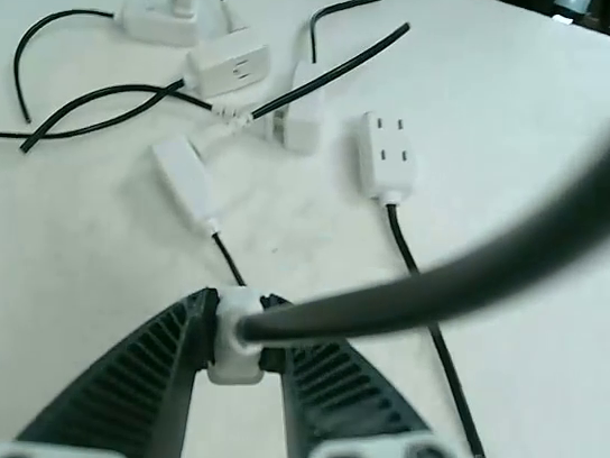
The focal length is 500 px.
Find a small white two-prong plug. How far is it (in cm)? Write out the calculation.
Pixel: (232, 344)
Endpoints: (235, 286), (235, 384)
Size in pixels = 384 − 286 = 98 px
Actual size ≈ 2.4 cm
Depth = focal length × actual size ÷ size in pixels = 500 × 2.4 ÷ 98 = 12.2 cm
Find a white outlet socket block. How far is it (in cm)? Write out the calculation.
Pixel: (387, 154)
Endpoints: (359, 162), (411, 153)
Size in pixels = √((411 − 359)² + (162 − 153)²) = 53 px
Actual size ≈ 2.9 cm
Depth = focal length × actual size ÷ size in pixels = 500 × 2.9 ÷ 53 = 27.4 cm
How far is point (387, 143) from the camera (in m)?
0.283
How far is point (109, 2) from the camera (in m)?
0.360
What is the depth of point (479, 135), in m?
0.318
